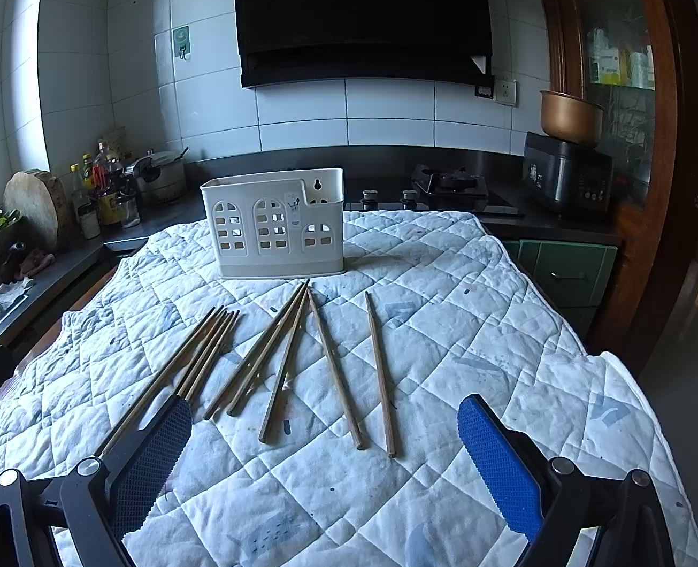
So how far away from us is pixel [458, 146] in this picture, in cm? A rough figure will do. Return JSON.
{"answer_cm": 116}
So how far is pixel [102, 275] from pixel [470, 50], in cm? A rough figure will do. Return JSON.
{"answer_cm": 140}
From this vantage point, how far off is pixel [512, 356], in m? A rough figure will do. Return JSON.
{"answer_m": 0.31}
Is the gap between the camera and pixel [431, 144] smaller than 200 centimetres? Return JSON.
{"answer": true}
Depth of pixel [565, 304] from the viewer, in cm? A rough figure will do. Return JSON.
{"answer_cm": 85}
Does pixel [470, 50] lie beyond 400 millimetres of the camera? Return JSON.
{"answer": true}
